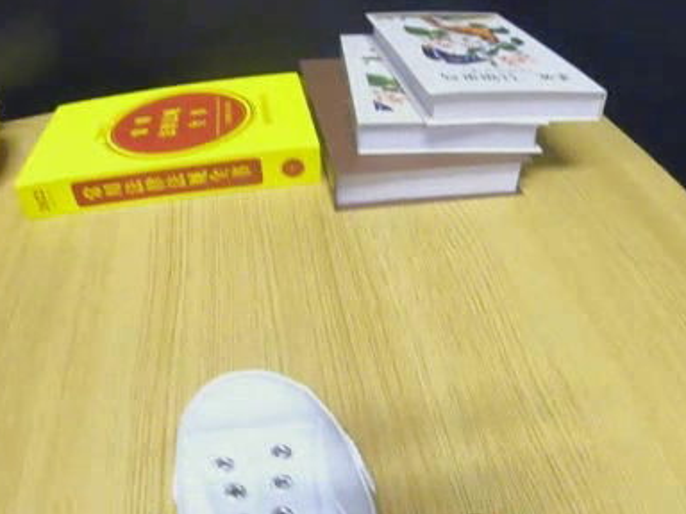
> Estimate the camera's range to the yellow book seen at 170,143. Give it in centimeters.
47.7 cm.
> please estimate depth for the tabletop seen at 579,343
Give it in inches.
13.5 in.
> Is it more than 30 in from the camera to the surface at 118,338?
Nope.
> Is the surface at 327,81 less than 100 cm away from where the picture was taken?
Yep.
